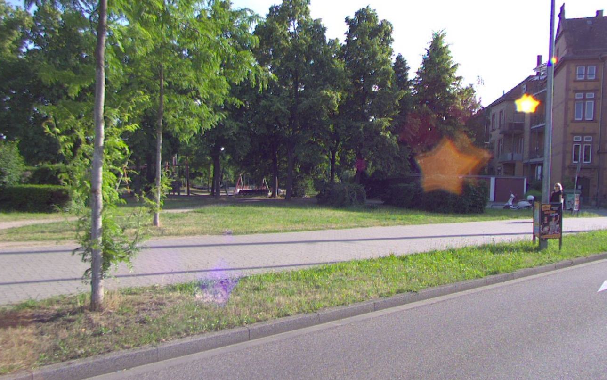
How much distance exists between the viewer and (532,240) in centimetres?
1301

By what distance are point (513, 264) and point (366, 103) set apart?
20.8 metres

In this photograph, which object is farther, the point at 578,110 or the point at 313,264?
the point at 578,110

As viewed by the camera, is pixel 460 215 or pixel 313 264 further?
pixel 460 215

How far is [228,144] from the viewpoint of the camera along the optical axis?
29.2 m

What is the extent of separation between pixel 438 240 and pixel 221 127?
17173 mm

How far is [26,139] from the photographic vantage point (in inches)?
965

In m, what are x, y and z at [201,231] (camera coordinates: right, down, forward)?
(-2.66, 1.03, 12.15)

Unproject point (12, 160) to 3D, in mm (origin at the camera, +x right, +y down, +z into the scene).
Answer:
(-10465, -1030, 16538)

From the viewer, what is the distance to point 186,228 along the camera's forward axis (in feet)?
40.0

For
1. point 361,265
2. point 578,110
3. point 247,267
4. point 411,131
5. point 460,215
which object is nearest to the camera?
point 247,267

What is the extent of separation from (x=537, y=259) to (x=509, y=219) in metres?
11.1

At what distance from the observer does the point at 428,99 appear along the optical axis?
34751 millimetres

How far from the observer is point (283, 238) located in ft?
37.3

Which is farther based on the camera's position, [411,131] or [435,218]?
[411,131]

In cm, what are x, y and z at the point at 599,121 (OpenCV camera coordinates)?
(2584, -571, 4162)

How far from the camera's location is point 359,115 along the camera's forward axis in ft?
100

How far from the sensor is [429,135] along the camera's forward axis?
32.4 meters

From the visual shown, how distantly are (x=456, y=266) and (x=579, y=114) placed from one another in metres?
45.0

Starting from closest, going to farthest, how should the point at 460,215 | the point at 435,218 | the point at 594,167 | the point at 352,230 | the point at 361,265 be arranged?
the point at 361,265 < the point at 352,230 < the point at 435,218 < the point at 460,215 < the point at 594,167

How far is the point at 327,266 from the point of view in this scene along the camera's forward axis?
789 centimetres

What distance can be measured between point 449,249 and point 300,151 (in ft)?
61.8

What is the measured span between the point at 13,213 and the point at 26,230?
17.5 ft
